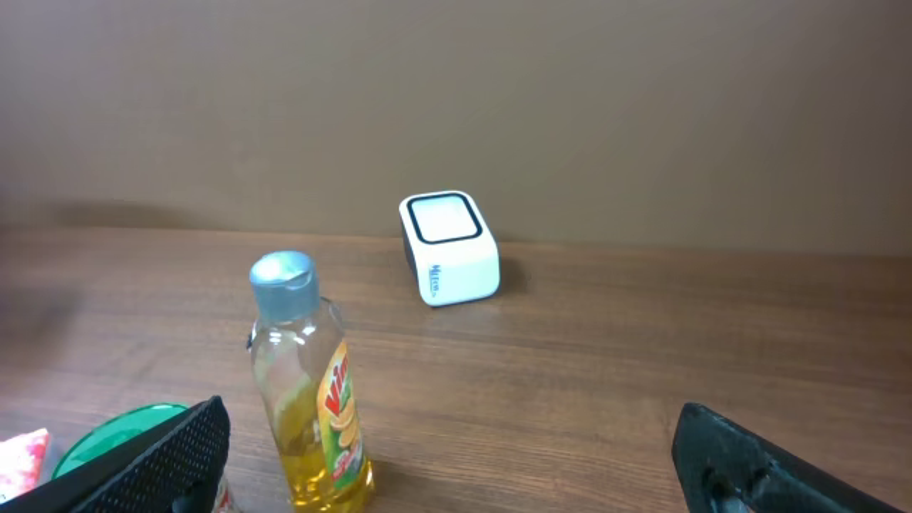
**Question:** Suppose a person claims the bottle @ x=299, y=349 is farther from the lens than the white barcode scanner. Is that person wrong or right?
(A) wrong
(B) right
**Answer:** (A)

**Question:** After a horizontal flip of the picture, which one should I tell a viewer is the rightmost, the white barcode scanner or the bottle @ x=299, y=349?
(A) the bottle
(B) the white barcode scanner
**Answer:** (A)

**Question:** If this scene were split into depth-ordered layers for compositing, would the layer for the white barcode scanner sit below the layer for the bottle @ x=299, y=349?
(A) no
(B) yes
**Answer:** (B)

**Question:** If you sort the bottle @ x=299, y=349 and the white barcode scanner by x ascending, which is at index 0, the white barcode scanner or the bottle @ x=299, y=349?
(A) the white barcode scanner
(B) the bottle
**Answer:** (B)

